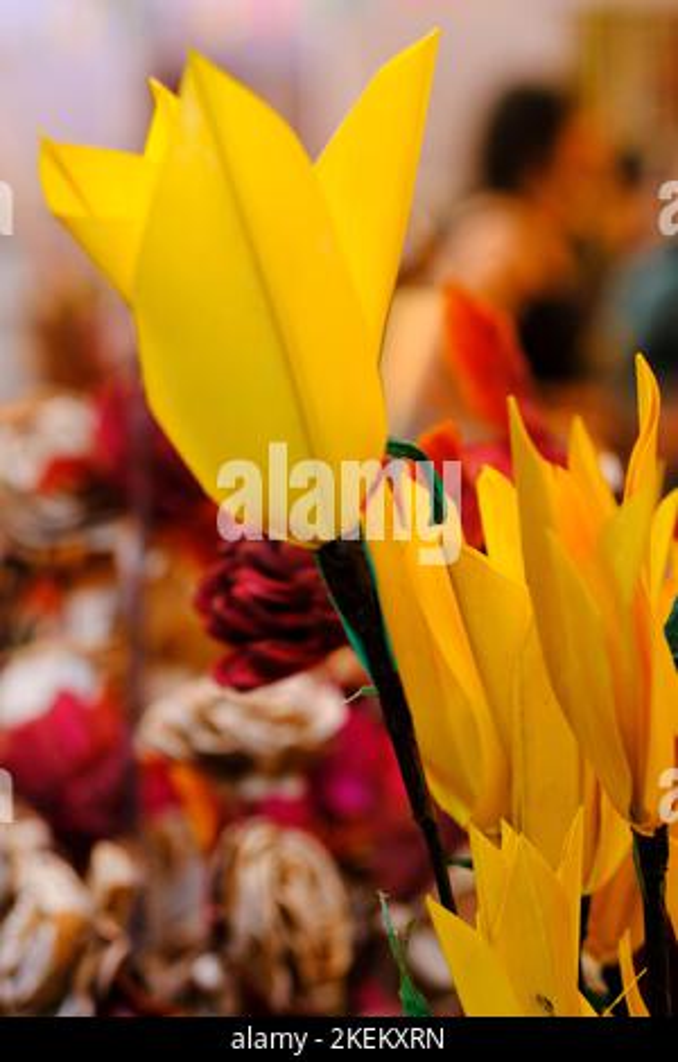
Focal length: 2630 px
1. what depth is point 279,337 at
78.9 cm.
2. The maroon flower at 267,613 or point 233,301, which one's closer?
Point 233,301.
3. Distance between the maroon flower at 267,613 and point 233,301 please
18.4 cm.
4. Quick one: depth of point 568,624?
81.4 cm.
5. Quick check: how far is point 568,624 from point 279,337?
12.7 cm.
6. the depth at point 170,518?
135.4 cm.
